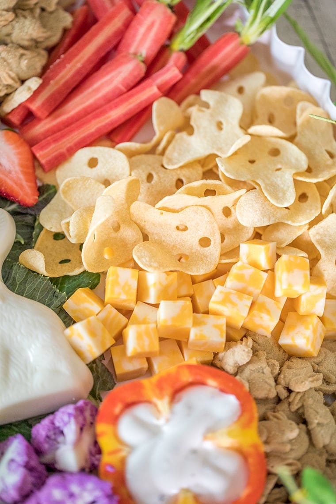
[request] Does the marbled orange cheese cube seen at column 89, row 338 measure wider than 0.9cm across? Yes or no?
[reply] Yes
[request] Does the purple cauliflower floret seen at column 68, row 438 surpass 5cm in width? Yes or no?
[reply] No
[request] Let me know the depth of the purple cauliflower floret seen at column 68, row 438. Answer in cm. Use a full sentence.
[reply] The picture puts the purple cauliflower floret seen at column 68, row 438 at a depth of 34.3cm.
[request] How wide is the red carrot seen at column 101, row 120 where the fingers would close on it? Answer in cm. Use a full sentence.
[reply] A grasp on the red carrot seen at column 101, row 120 requires a jaw opening of about 1.3cm.
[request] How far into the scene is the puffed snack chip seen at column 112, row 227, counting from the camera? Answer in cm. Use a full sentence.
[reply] The puffed snack chip seen at column 112, row 227 lies at roughly 40.6cm from the camera.
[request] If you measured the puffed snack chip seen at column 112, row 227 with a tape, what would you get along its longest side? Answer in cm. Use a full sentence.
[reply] The maximum extent of the puffed snack chip seen at column 112, row 227 is roughly 5.0cm.
